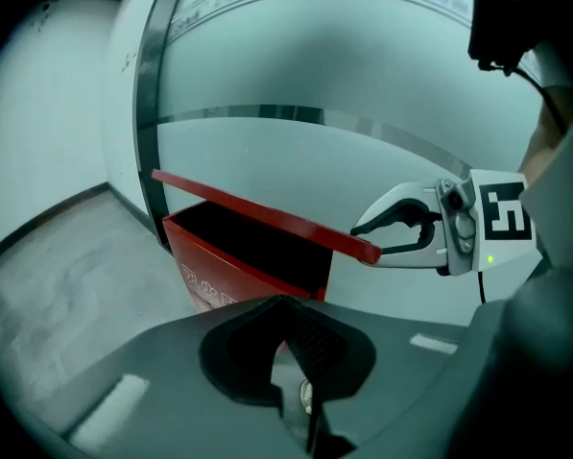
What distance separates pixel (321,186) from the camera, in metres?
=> Roughly 0.389 m from the viewpoint.
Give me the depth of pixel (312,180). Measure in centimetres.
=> That's 38.9 cm.
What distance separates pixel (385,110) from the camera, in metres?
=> The camera is 0.236 m from pixel (385,110).
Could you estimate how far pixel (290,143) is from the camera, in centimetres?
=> It's about 35.7 cm away.
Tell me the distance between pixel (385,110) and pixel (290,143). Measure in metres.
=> 0.252 m or so.
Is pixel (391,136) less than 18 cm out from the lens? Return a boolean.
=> false
